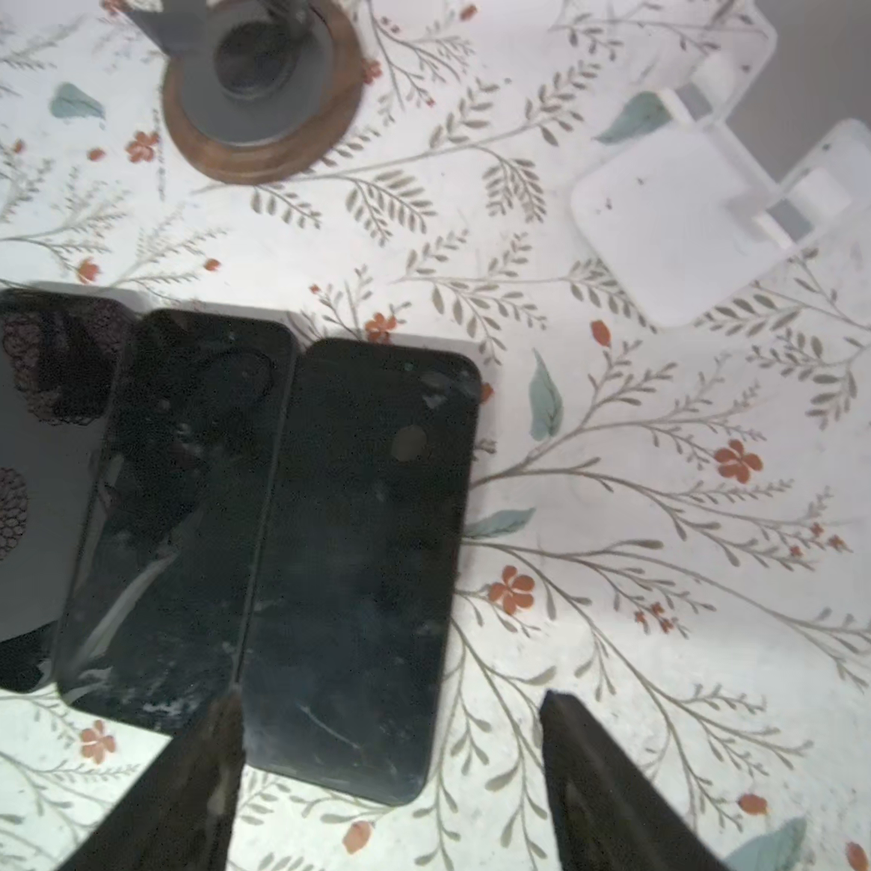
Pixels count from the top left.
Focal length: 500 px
Guess how far the phone at pixel <340, 674> is from the lens. (in cm)
17.3 cm.
How wide should I open the fingers to get around the phone at pixel <340, 674>, in cm?
7.0 cm.
